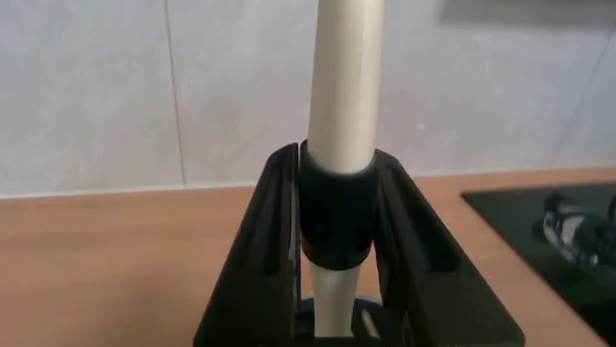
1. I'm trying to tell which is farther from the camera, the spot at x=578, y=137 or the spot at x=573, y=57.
spot at x=578, y=137
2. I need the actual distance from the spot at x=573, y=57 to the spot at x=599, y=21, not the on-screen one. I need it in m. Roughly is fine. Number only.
0.06
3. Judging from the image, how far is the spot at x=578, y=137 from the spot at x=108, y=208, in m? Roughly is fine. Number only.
0.88
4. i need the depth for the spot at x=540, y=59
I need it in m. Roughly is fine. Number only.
0.64
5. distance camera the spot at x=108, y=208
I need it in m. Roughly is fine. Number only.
0.55
